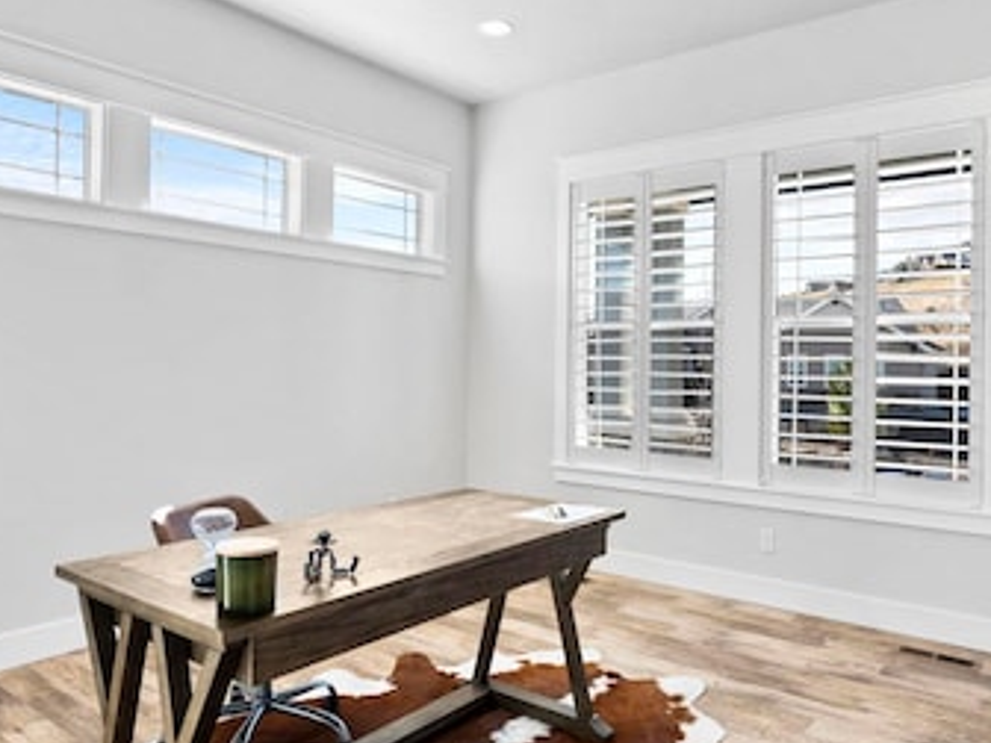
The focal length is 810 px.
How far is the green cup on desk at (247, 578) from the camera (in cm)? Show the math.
Edges: (246, 536), (246, 620)
True size: about 16.4 cm
Apparent size = 620 - 536 = 84 px
Distance from the camera = focal length * true size / apparent size = 810 * 16.4 / 84 = 158.1 cm
